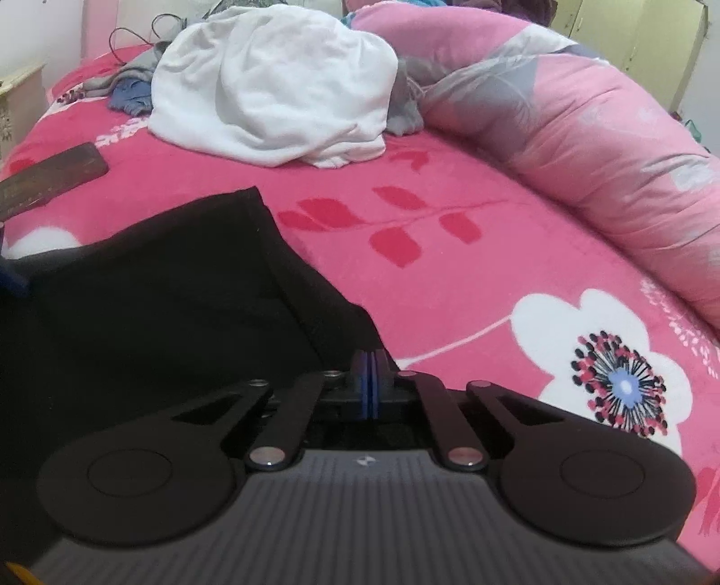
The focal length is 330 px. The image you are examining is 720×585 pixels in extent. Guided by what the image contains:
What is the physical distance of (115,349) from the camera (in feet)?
0.472

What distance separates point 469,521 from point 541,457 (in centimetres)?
2.2

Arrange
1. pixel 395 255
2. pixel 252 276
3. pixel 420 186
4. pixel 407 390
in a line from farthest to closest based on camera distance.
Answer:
pixel 420 186 → pixel 395 255 → pixel 252 276 → pixel 407 390

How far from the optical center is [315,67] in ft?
1.188

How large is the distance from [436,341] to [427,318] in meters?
0.020

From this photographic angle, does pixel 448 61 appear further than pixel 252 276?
Yes

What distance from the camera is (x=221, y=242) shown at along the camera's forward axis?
8.51 inches

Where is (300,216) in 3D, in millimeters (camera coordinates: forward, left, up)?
(283, 56, 54)

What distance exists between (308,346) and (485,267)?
0.649 feet

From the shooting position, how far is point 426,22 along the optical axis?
16.47 inches

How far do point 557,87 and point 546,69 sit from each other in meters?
0.037

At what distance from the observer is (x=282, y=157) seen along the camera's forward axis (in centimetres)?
32.3

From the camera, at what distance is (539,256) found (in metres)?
0.325

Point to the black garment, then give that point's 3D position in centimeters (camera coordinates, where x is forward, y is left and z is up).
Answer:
(157, 293), at (17.6, 12.7, -0.9)

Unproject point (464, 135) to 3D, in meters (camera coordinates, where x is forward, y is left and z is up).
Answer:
(0.481, -0.156, 0.227)

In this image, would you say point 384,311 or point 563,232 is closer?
point 384,311

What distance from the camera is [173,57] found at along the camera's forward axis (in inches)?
13.61

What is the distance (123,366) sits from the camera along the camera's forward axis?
0.459 feet
